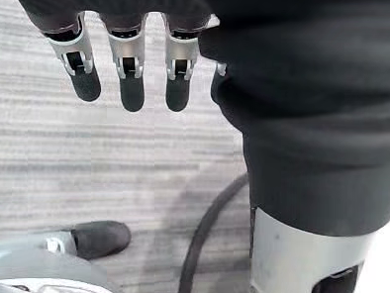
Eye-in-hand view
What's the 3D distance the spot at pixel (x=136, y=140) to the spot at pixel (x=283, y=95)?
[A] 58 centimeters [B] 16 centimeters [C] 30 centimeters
A
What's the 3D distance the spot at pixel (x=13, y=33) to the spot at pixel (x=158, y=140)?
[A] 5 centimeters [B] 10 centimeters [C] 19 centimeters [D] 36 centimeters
D
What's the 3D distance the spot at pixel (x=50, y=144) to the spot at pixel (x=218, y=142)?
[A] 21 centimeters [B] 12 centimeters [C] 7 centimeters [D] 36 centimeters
D
